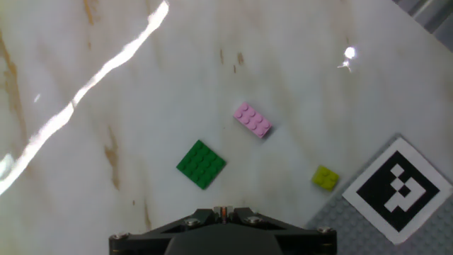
1. Treating the image as a 2D array with row 0 at the bottom, is the pink block @ (x=248, y=116) in a lower-numbered row than the green block @ (x=200, y=165)?
No
2. Imagine wiping the image blank with a sideways stroke beginning at the left border. Does the black-and-white corner marker @ (x=400, y=190) vanish ahead of the centre point?
No
3. Quick one: tapping the pink block @ (x=248, y=116) to move it nearer the black-and-white corner marker @ (x=400, y=190). left or right side, as seen in the image?
Left
